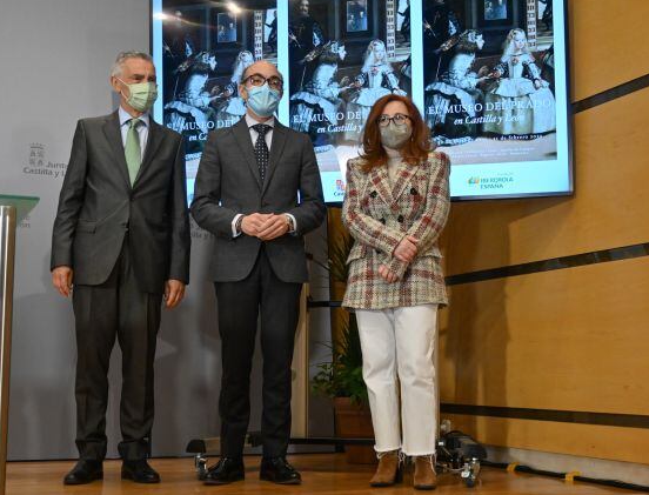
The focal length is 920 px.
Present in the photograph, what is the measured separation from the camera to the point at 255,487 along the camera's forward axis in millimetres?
2943

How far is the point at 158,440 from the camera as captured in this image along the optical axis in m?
4.08

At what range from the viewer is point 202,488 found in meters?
2.94

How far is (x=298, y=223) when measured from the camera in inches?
121

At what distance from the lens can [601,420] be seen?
310cm

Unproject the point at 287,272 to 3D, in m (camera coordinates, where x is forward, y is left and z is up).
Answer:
(3.08, 0.12, -0.08)

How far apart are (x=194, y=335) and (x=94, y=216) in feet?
3.66

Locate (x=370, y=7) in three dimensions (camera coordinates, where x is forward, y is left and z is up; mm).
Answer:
(3600, -181, 934)

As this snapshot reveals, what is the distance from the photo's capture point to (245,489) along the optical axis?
2890mm

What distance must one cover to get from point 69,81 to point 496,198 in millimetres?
1994

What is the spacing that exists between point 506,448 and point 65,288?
1.82 meters

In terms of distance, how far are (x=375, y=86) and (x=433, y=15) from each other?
341 mm

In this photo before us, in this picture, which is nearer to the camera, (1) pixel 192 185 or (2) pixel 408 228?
(2) pixel 408 228

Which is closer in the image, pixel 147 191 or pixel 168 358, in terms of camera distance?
pixel 147 191

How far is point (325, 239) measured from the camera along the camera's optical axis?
4.32 m

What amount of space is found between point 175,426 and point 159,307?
1.02m

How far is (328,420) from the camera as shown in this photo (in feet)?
14.3

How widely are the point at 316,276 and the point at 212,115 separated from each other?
0.99 m

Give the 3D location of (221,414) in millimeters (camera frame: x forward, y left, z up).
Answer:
(3103, 347, -563)

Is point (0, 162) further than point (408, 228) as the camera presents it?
Yes

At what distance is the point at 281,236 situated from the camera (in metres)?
3.10
